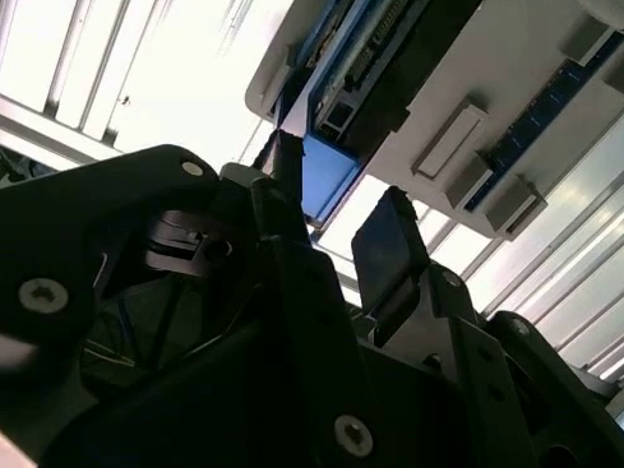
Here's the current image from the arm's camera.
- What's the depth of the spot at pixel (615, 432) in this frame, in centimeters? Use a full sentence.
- The spot at pixel (615, 432) is at a depth of 10.0 cm.
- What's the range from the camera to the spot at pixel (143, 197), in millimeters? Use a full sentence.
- Along the camera's viewing axis, the spot at pixel (143, 197) is 95 mm out.
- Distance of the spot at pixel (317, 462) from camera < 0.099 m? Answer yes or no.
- yes
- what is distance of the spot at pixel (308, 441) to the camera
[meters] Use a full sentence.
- In this image, the depth of the spot at pixel (308, 441) is roughly 0.064 m.
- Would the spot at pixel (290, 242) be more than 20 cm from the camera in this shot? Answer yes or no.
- no
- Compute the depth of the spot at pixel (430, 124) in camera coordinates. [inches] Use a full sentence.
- From the viewpoint of this photo, the spot at pixel (430, 124) is 12.5 in away.
